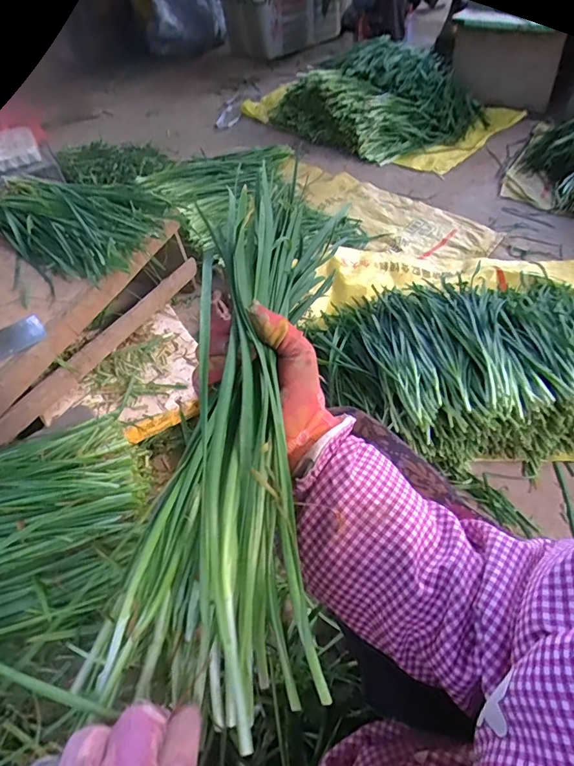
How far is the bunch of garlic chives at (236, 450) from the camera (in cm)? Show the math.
Edges: (263, 161), (108, 704)
Actual size ≈ 40.8 cm
Apparent size = √((263 - 108)² + (704 - 161)²) = 565 px
Focal length ≈ 450 px
Distance = focal length × actual size / apparent size = 450 × 40.8 / 565 = 32.5 cm
